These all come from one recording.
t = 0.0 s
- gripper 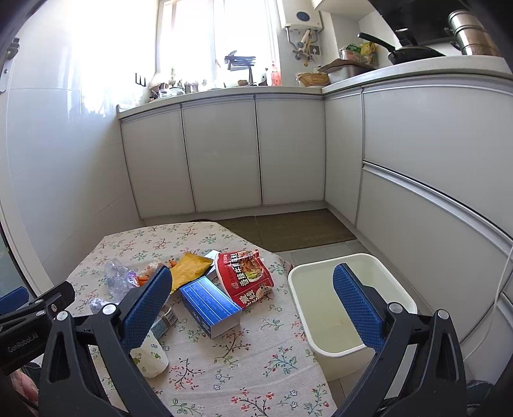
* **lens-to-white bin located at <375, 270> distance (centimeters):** 37
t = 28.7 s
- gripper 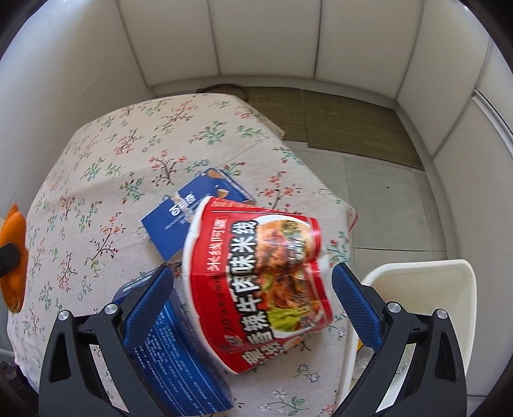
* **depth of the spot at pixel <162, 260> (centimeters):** 17
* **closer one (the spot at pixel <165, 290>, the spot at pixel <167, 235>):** spot at pixel <165, 290>
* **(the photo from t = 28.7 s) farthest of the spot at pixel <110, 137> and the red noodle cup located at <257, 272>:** spot at pixel <110, 137>
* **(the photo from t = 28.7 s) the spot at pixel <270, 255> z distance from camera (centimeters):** 11
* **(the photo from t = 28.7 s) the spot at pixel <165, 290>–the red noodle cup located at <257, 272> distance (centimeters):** 5
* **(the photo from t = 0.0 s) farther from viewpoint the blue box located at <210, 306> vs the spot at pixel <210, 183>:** spot at pixel <210, 183>
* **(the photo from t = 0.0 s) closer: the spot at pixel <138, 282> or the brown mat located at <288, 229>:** spot at pixel <138, 282>
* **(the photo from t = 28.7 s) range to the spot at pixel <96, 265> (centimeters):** 17
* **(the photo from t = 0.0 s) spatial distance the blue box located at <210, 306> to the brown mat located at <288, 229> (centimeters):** 83
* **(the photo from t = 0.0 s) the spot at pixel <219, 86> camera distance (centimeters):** 138
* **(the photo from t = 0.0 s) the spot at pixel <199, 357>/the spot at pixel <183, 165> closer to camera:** spot at pixel <199, 357>
